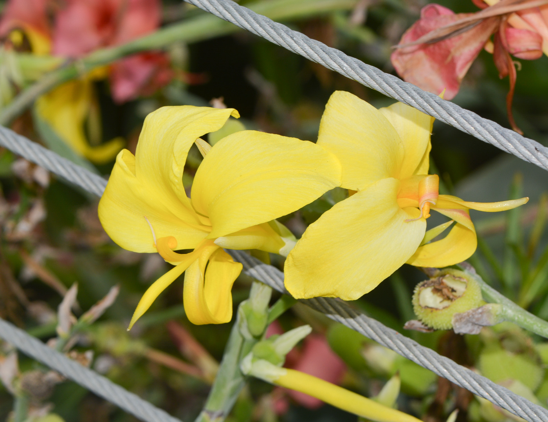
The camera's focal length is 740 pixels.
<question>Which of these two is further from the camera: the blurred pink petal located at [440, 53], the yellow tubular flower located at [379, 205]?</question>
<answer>The blurred pink petal</answer>
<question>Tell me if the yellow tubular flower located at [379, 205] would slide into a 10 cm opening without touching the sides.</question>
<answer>Yes</answer>
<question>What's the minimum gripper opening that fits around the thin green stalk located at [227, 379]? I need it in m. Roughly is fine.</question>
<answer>0.01 m</answer>
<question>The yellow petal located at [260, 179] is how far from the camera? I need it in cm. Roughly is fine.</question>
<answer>19 cm</answer>
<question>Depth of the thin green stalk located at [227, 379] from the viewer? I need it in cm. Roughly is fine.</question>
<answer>24 cm</answer>
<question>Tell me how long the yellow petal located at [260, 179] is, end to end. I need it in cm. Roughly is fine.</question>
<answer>4 cm</answer>
